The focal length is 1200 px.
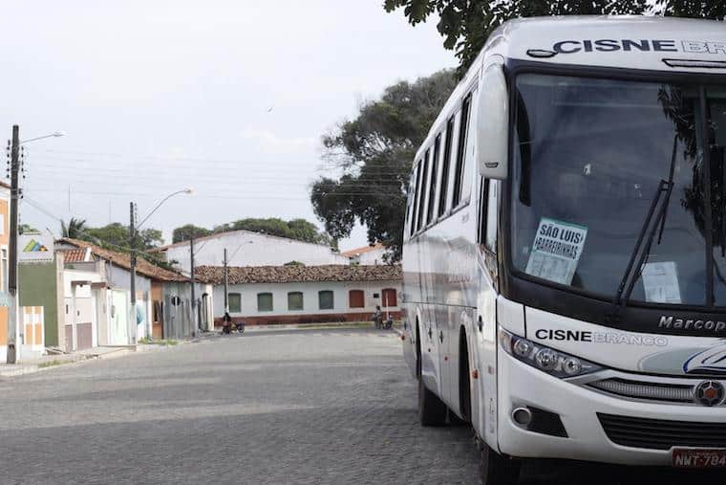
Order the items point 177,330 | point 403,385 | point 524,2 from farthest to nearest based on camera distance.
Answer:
point 177,330, point 403,385, point 524,2

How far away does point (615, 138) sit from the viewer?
23.4 ft

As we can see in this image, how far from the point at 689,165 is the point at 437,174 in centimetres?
404

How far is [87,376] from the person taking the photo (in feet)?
91.6

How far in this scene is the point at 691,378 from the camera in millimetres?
6629

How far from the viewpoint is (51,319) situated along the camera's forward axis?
4503 cm

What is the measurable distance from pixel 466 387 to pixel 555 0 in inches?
246

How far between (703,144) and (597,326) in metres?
1.28

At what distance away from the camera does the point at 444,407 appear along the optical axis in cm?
1249

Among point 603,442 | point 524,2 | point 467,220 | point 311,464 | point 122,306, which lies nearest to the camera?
point 603,442

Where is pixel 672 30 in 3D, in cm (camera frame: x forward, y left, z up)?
(741, -192, 131)

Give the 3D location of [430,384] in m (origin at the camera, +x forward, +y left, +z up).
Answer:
(11.55, -0.65, -1.36)

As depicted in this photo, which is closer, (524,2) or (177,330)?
(524,2)

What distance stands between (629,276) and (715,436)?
100cm

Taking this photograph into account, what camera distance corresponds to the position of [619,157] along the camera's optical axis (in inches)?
279

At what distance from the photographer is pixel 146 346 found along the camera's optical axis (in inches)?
2004

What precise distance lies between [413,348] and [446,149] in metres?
3.81

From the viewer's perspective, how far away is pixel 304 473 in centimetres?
940

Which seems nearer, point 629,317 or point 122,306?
point 629,317

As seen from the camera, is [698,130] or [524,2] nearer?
[698,130]

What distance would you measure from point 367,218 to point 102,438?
52.5 meters

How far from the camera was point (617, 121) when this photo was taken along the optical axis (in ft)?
23.5

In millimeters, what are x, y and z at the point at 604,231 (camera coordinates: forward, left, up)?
(6941, -1399, 61)
